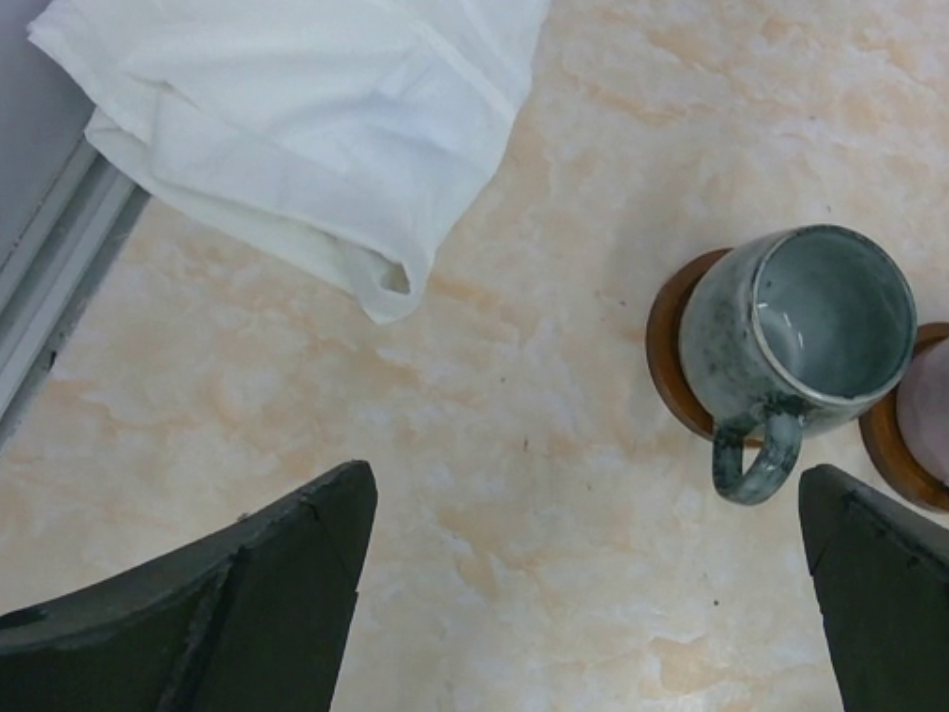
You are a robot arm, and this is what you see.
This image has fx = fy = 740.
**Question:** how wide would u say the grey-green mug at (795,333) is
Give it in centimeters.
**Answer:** 10.3 centimeters

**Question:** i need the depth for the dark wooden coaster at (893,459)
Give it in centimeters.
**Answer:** 39.8 centimeters

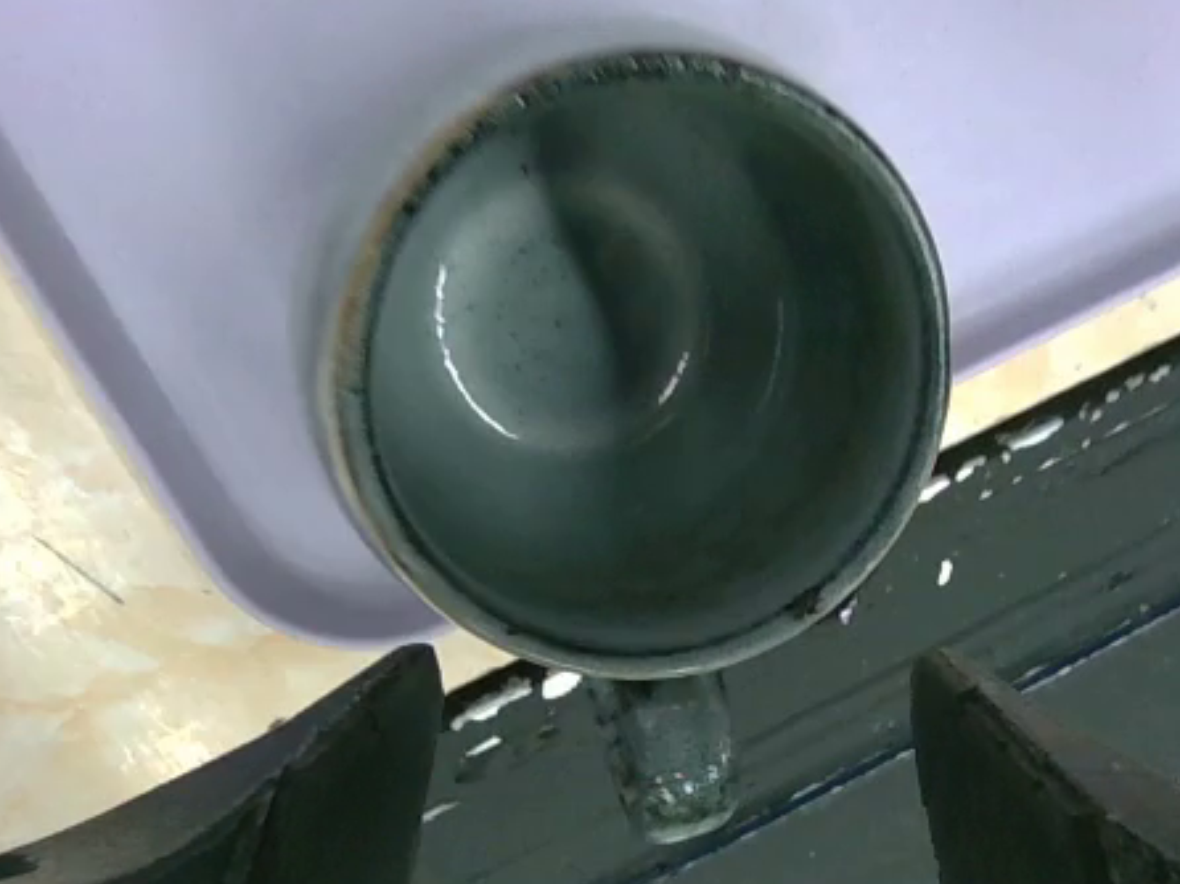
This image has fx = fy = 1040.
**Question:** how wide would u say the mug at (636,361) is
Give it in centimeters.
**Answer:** 7.8 centimeters

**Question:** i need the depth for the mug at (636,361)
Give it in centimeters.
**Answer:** 20.1 centimeters

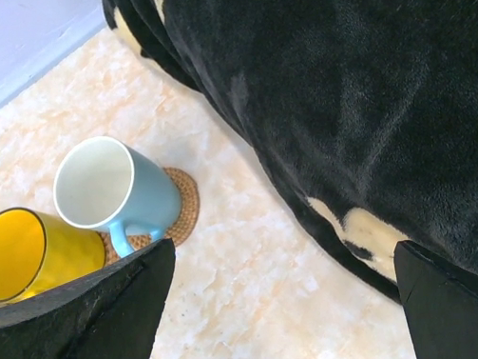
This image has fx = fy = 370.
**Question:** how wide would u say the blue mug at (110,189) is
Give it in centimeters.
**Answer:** 7.5 centimeters

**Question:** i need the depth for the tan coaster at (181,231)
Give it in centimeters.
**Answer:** 40.5 centimeters

